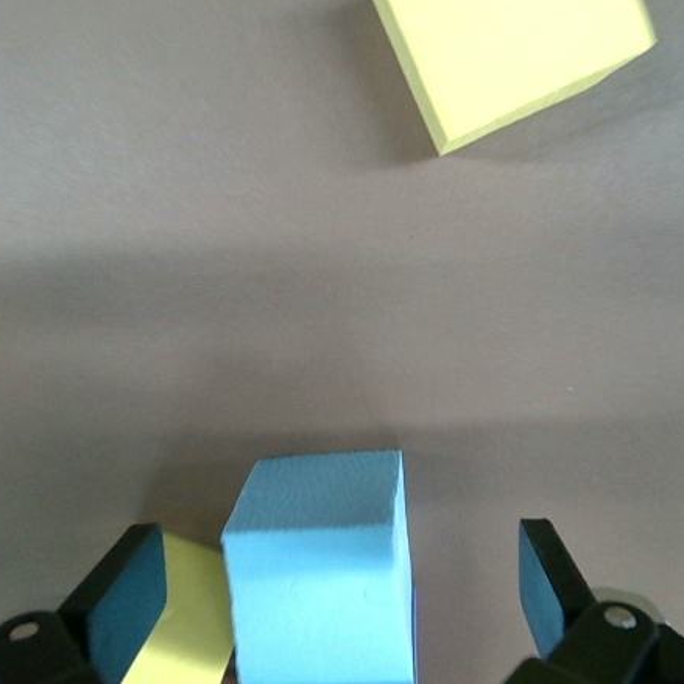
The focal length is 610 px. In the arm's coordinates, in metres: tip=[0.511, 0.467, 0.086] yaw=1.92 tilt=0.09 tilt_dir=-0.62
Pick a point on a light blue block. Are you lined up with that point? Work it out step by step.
Light blue block: pixel (313, 536)
Where the gripper would land: (370, 423)
Gap right in the image ≈ -0.013 m
Gap up in the image ≈ -0.016 m
Image right, in the arm's axes = (cos(yaw), sin(yaw)) = (cos(1.92), sin(1.92)) = (-0.342, 0.940)
Image up, in the arm's axes = (-sin(yaw), cos(yaw)) = (-0.940, -0.342)
Move = gap right × image right + gap up × image up = -0.013 × (-0.342, 0.940) + (-0.016) × (-0.940, -0.342) = (0.019, -0.007) m
Goal = tip + move = (0.511, 0.467) + (0.019, -0.007) = (0.530, 0.460) m
Length of the move = √(0.019² + (-0.007)²) = 0.02025 m
Lined up (within 0.02 m)? 0.02025 ≥ 0.02, so no
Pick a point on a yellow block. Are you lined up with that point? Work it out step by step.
Yellow block: pixel (505, 25)
Where the gripper would land: (370, 423)
Gap right in the image ≈ 0.044 m
Gap up in the image ≈ 0.135 m
Image right, in the arm's axes = (cos(yaw), sin(yaw)) = (cos(1.92), sin(1.92)) = (-0.342, 0.940)
Image up, in the arm's axes = (-sin(yaw), cos(yaw)) = (-0.940, -0.342)
Move = gap right × image right + gap up × image up = 0.044 × (-0.342, 0.940) + 0.135 × (-0.940, -0.342) = (-0.142, -0.005) m
Goal = tip + move = (0.511, 0.467) + (-0.142, -0.005) = (0.369, 0.462) m
Length of the move = √((-0.142)² + (-0.005)²) = 0.142 m
Lined up (within 0.02 m)? 0.142 ≥ 0.02, so no
